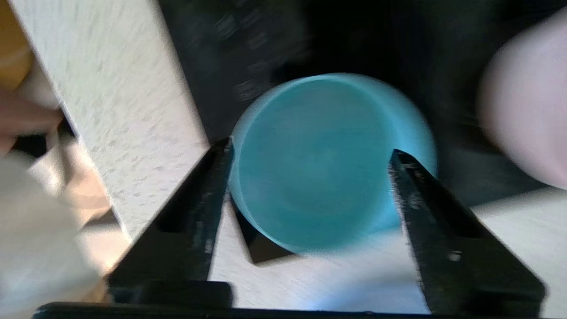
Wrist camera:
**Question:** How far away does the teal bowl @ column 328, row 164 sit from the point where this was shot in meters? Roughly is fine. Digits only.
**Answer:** 0.24

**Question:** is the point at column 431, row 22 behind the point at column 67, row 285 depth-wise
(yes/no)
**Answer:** no

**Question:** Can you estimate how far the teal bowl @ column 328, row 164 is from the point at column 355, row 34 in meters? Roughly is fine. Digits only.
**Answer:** 0.11

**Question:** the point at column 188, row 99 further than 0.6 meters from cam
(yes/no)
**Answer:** no

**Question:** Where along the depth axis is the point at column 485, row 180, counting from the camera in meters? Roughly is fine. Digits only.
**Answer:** 0.26

